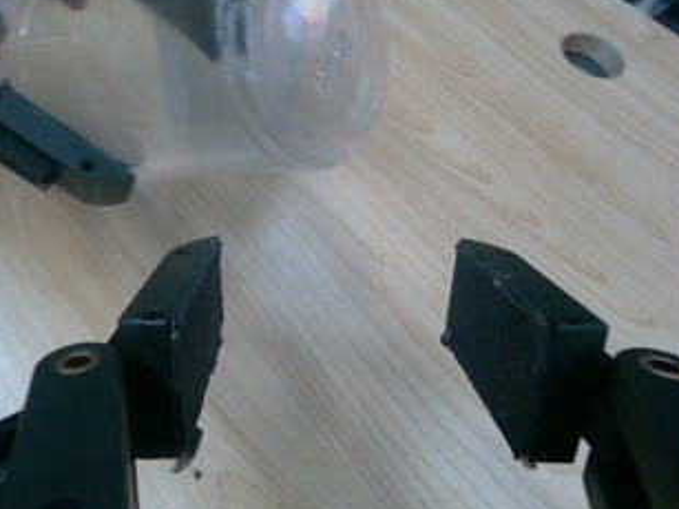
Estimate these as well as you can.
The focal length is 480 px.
Is the spot at pixel [213, 414] further away from the camera than the spot at pixel [284, 138]?
(a) No
(b) Yes
=> b
Tell me the distance between the spot at pixel [357, 328] and the spot at pixel [385, 450].
(a) 104 millimeters
(b) 58 millimeters
=> b
From where this photo was taken, how far away is the spot at pixel [293, 111]?
(a) 202 millimeters
(b) 64 millimeters
(c) 94 millimeters
(d) 138 millimeters
=> c
Which is nearer in depth, the spot at pixel [518, 198] or the spot at pixel [385, 450]?
(a) the spot at pixel [385, 450]
(b) the spot at pixel [518, 198]
=> a
How much distance separates the camera from the spot at pixel [357, 328]?
(a) 531 millimeters
(b) 113 millimeters
(c) 245 millimeters
(d) 52 millimeters
=> c
Need depth of the spot at pixel [481, 423] from the camera.
(a) 362 millimeters
(b) 100 millimeters
(c) 153 millimeters
(d) 236 millimeters
=> d
Can you estimate how far the spot at pixel [481, 423] is from the spot at pixel [293, 111]?
(a) 194 millimeters
(b) 328 millimeters
(c) 557 millimeters
(d) 114 millimeters
=> a
